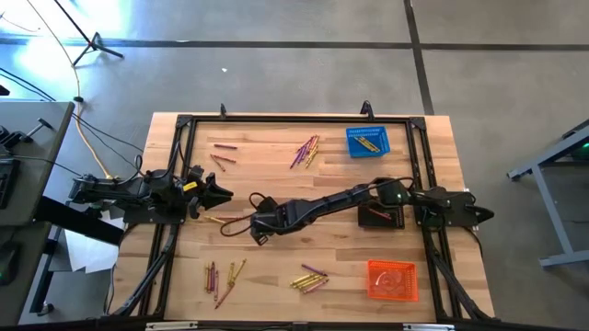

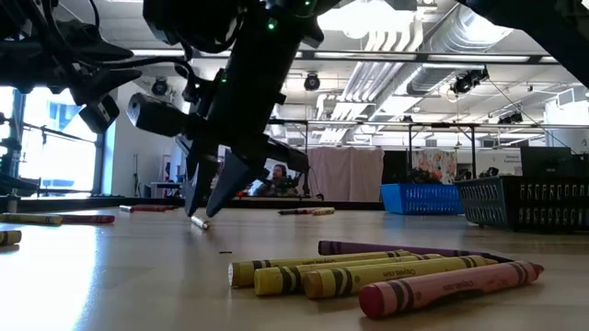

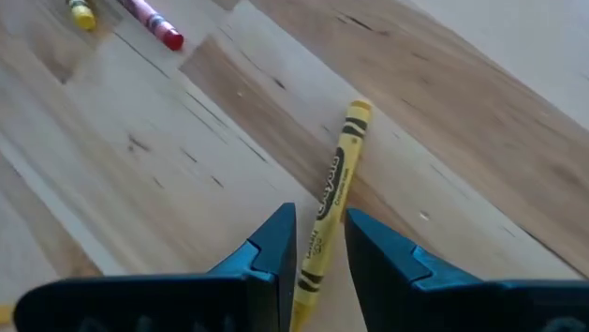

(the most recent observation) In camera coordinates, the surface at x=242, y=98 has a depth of 131 mm.
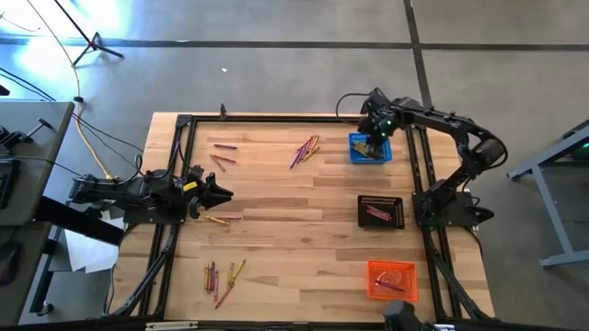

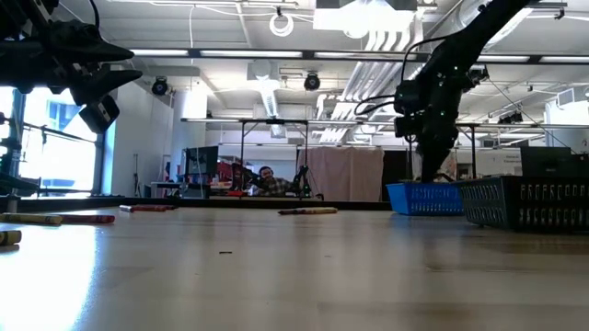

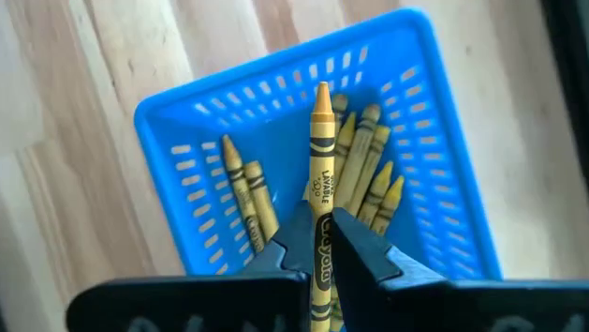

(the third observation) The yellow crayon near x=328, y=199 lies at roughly 115 mm from the camera.
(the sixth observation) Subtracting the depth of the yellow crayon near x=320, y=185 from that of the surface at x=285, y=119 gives 69 mm.
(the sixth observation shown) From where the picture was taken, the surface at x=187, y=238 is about 123 mm away.
